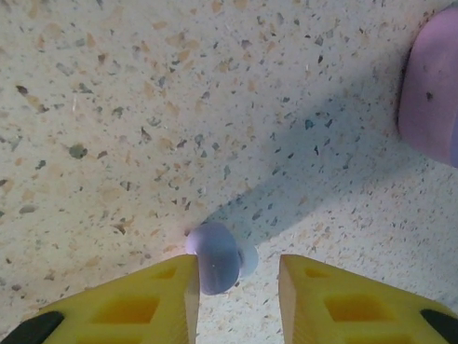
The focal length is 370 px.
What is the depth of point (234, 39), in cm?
9.2
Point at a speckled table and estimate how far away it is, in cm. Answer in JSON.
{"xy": [122, 50], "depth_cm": 7.7}
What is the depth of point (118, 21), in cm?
7.5
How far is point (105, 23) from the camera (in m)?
0.07
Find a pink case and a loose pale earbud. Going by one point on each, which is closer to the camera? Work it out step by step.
Pink case: pixel (456, 89), depth ≈ 12.0 cm
Loose pale earbud: pixel (212, 258), depth ≈ 10.0 cm
Comparison: 10.0 < 12.0
Answer: loose pale earbud
